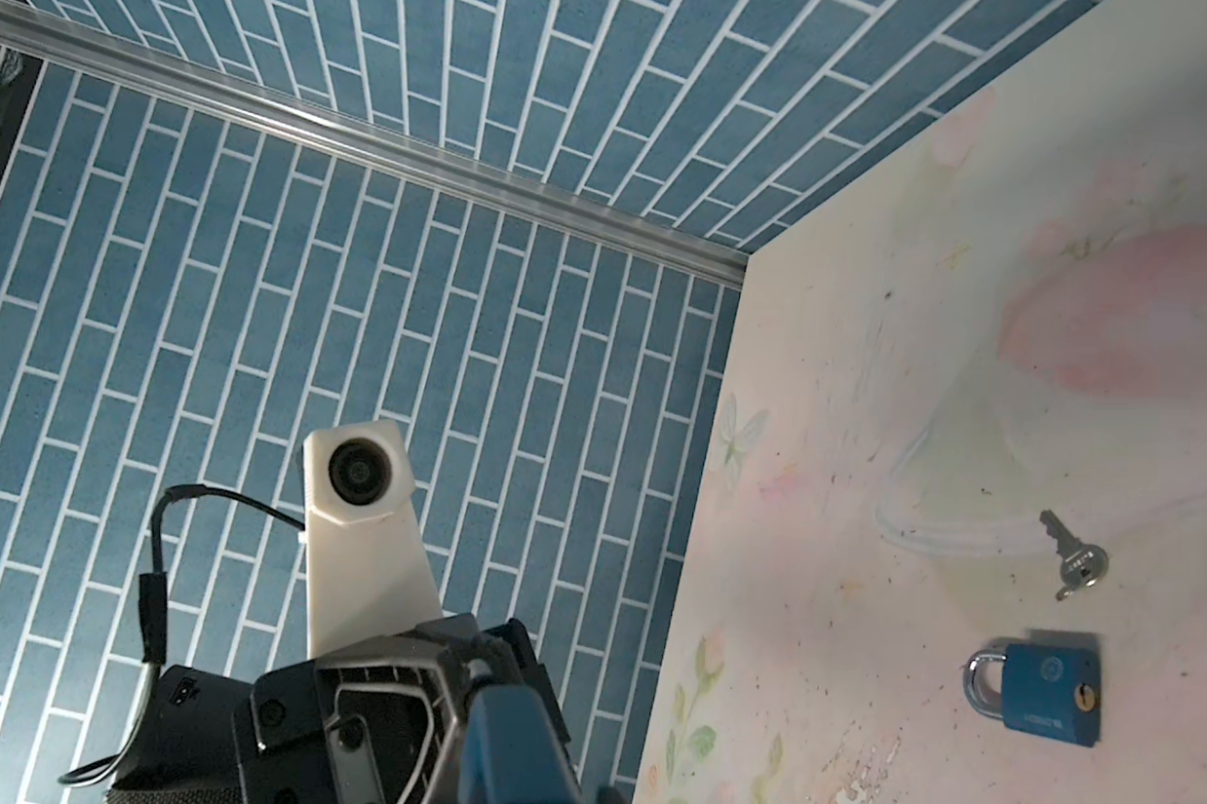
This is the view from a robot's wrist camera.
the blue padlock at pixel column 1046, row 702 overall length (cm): 6
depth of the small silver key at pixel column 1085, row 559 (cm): 30
